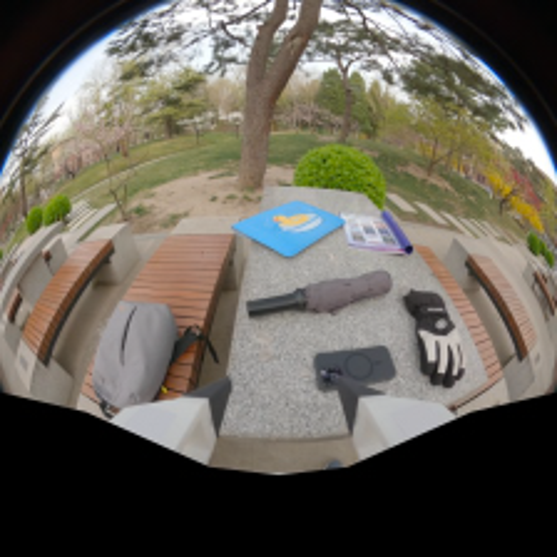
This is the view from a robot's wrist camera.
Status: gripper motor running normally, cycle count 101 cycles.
Input: What's farther from the viewpoint: the black-and-white glove seen at (436, 334) or the blue book seen at (289, 227)?
Output: blue book
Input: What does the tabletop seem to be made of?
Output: It seems to be made of speckled grey stone, like granite.
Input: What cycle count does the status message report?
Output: 101 cycles
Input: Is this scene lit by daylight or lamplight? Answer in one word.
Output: Daylight
Input: Tell me how far into the scene the grey backpack seen at (135, 354) sits, measured from the camera. (Unit: inches) Roughly is fine.
Output: 22
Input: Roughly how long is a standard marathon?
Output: About 42 kilometres
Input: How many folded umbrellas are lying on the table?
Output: There is one folded umbrella on the table.
